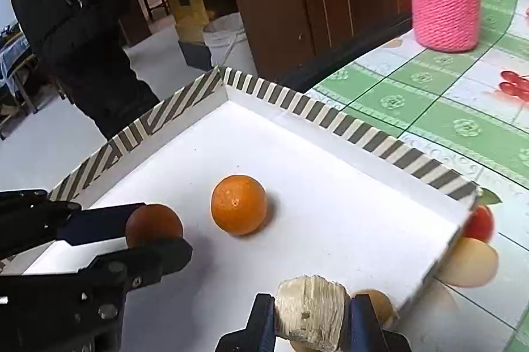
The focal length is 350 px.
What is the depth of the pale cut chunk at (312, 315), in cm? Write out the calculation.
Physical size: about 2.3 cm
Edge pixels: (275, 316), (347, 315)
Apparent size = sqrt((347 - 275)^2 + (316 - 315)^2) = 72 px
Distance from the camera = focal length * physical size / apparent size = 350 * 2.3 / 72 = 11.2 cm
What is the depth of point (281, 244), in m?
0.20
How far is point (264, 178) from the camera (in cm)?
23.0
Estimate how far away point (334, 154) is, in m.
0.23
